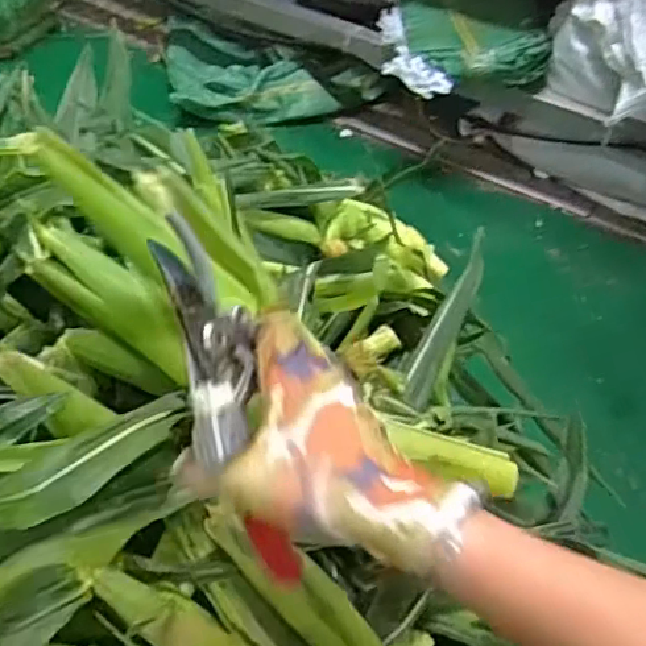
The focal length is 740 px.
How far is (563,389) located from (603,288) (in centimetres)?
31.2

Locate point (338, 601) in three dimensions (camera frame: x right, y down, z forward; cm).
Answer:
(0.9, 16.8, 45.2)

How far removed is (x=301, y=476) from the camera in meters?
0.351

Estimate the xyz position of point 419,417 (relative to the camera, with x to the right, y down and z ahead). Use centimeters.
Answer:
(7.1, 6.9, 54.8)

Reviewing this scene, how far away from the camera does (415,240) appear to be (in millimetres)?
798

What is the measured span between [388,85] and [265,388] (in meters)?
1.360

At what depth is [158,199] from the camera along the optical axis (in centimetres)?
55.6

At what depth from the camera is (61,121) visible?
77.8 centimetres

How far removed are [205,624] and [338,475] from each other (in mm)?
173

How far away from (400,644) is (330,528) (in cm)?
19.6

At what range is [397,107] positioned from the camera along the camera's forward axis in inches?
63.94

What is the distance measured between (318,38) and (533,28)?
1.666 feet

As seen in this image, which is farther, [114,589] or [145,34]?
[145,34]

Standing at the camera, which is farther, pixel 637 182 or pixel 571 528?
pixel 637 182

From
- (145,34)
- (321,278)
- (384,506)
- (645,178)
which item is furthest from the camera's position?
(145,34)

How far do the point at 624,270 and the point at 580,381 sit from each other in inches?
13.86

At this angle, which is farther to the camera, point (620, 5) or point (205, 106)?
point (205, 106)

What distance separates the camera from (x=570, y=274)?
1403 mm

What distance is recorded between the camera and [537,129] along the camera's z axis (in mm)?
1455

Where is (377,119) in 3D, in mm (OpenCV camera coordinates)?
(123, -458, 1661)

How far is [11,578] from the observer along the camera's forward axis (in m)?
0.416

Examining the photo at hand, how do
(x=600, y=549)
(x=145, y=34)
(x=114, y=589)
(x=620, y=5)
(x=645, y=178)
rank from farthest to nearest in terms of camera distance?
(x=145, y=34) → (x=645, y=178) → (x=620, y=5) → (x=600, y=549) → (x=114, y=589)

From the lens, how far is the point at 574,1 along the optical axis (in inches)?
50.34
